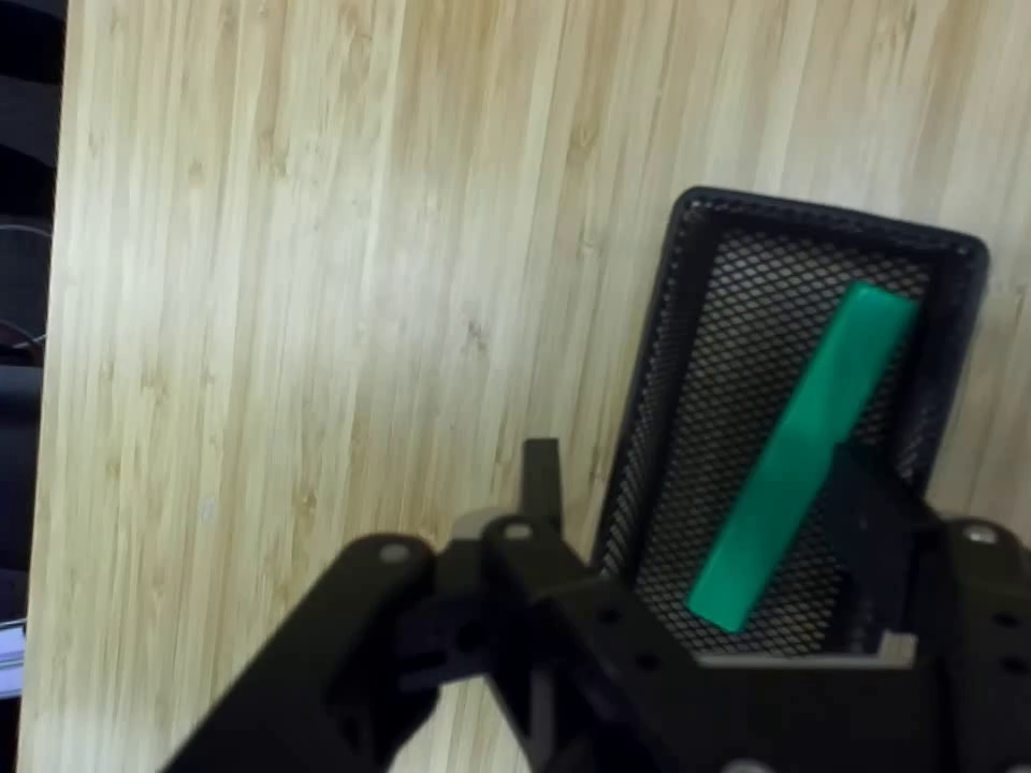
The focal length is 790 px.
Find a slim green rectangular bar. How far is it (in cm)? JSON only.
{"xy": [871, 323], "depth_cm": 18.1}
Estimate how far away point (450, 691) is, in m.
0.253
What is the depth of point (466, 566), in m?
0.122
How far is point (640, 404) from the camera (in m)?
0.212
